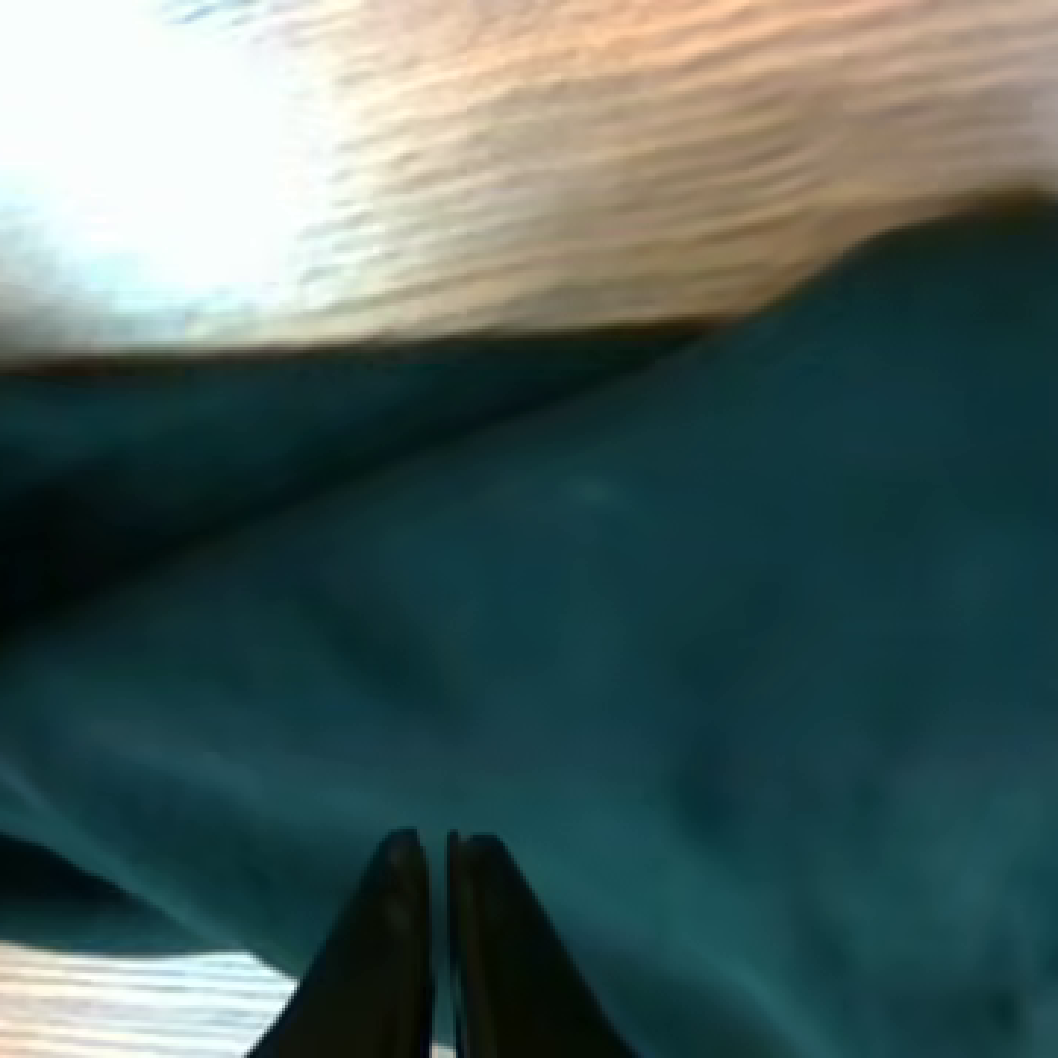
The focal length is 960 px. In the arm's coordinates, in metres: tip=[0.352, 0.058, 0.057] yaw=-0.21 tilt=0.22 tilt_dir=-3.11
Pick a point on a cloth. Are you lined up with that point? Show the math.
Cloth: pixel (706, 589)
Spot straight below the gripper: (540, 589)
Gap right in the picture ≈ 0.024 m
Gap up in the picture ≈ 0.003 m
Picture right, in the arm's axes = (cos(yaw), sin(yaw)) = (cos(-0.21), sin(-0.21)) = (0.978, -0.208)
Picture up, in the arm's axes = (-sin(yaw), cos(yaw)) = (0.208, 0.978)
Move = gap right × picture right + gap up × picture up = 0.024 × (0.978, -0.208) + 0.003 × (0.208, 0.978) = (0.024, -0.002) m
New position = tip + move = (0.352, 0.058) + (0.024, -0.002) = (0.376, 0.056) m
Distance to move = √(0.024² + (-0.002)²) = 0.024 m
Lined up (within 0.02 m)? 0.024 ≥ 0.02, so no
